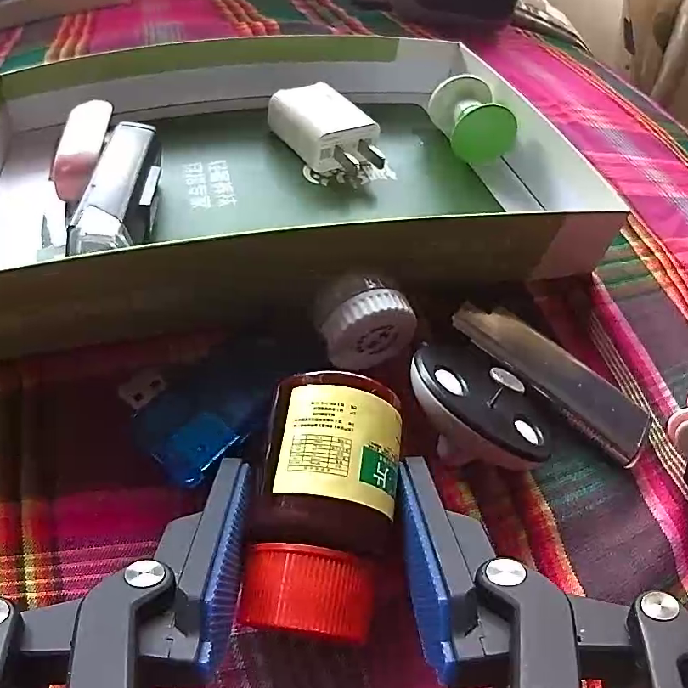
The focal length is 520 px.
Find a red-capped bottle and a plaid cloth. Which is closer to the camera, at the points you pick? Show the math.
Red-capped bottle: at (321, 514), depth ≈ 9.7 cm
Plaid cloth: at (5, 480), depth ≈ 11.9 cm
Comparison: 9.7 < 11.9
Closer to the camera: red-capped bottle
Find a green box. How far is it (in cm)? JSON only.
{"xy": [269, 234], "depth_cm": 13.3}
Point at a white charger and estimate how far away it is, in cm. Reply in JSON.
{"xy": [326, 131], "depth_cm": 19.5}
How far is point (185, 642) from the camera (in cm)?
6.8
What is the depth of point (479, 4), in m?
0.357
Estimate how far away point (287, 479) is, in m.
0.102
